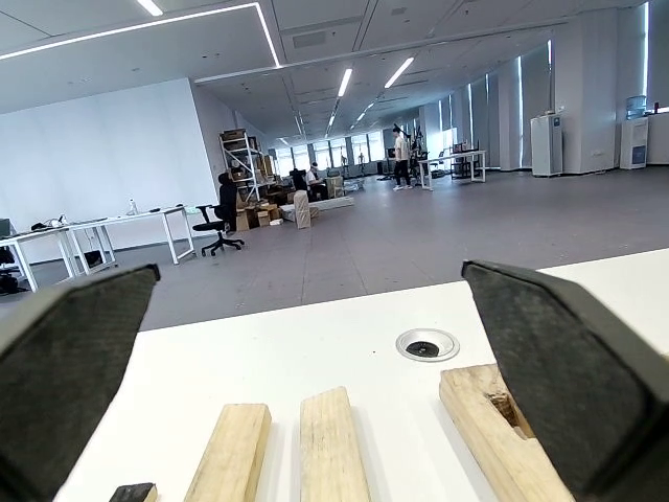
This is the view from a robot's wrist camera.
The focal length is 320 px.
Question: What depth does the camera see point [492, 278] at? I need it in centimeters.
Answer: Roughly 7.9 centimeters from the viewpoint.

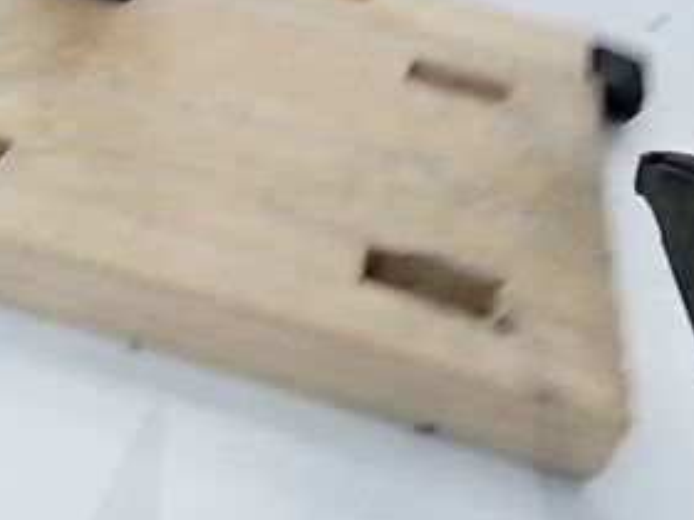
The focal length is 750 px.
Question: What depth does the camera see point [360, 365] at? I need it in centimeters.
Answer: Roughly 16.8 centimeters from the viewpoint.

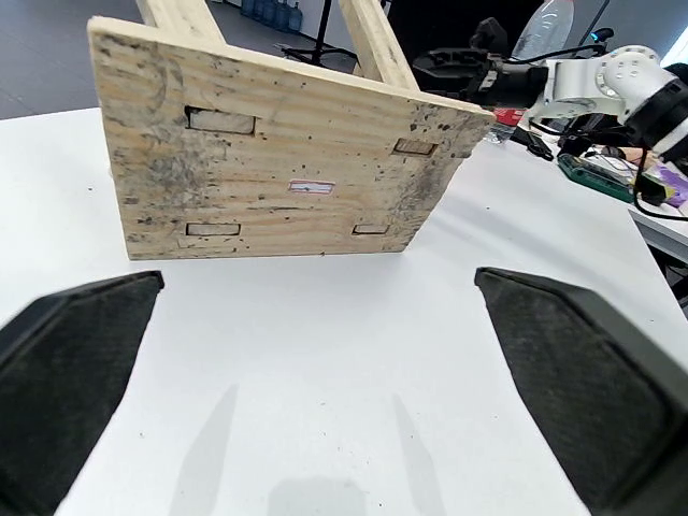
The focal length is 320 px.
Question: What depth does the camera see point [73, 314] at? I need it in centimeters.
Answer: Roughly 6.5 centimeters from the viewpoint.

